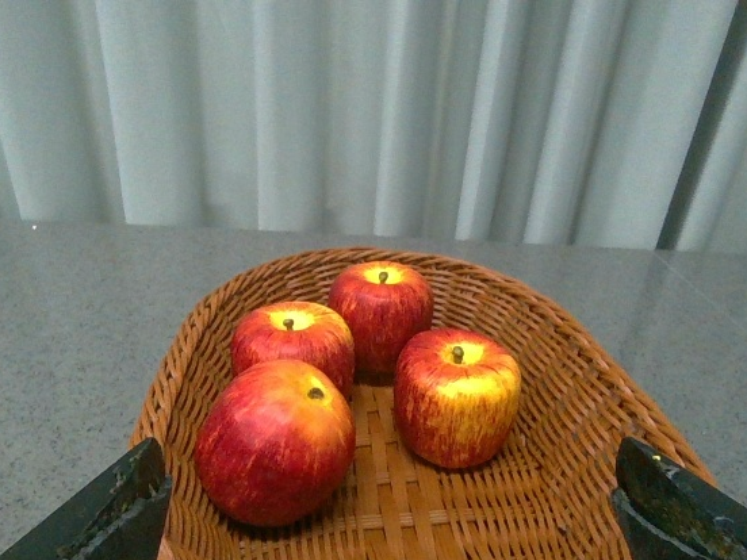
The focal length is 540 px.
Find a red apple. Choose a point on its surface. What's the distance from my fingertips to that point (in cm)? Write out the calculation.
Where the fingertips would meet: pixel (380, 446), depth: about 10.2 cm
Red apple: pixel (307, 332), depth: about 29.5 cm
Forward = object depth - fingertip depth = 29.5 - 10.2 = 19.3 cm
Right of the fingertips: about -2.2 cm
Down from the fingertips: about -2.2 cm
Total distance = sqrt(forward^2 + right^2 + down^2) = sqrt(19.3^2 + (-2.2)^2 + (-2.2)^2) = 19.5 cm
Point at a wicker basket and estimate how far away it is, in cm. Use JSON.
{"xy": [502, 553], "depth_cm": 25.0}
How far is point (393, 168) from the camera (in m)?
0.624
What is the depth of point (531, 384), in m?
0.337
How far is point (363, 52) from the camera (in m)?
0.590
